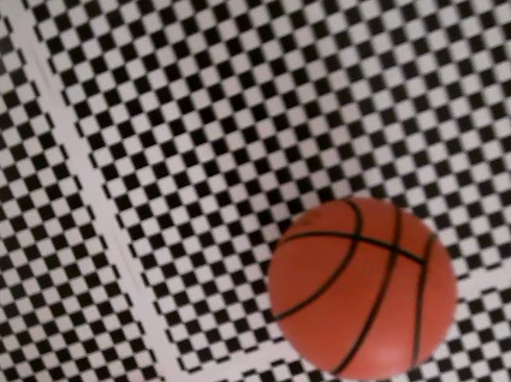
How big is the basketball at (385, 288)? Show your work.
Physical span ~ 5.7 cm
Endpoints: (268, 288), (456, 288)
Span in pixels = 456 - 268 = 188 px
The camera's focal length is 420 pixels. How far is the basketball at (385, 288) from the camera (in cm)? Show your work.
Depth = focal length * physical span / span in pixels = 420 * 5.7 / 188 = 12.7 cm
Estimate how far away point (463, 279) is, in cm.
17.7
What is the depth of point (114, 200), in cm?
17.6
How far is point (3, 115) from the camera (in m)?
0.172
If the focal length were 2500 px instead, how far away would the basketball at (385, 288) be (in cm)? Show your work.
Depth = focal length * physical span / span in pixels = 2500 * 5.7 / 188 = 75.8 cm
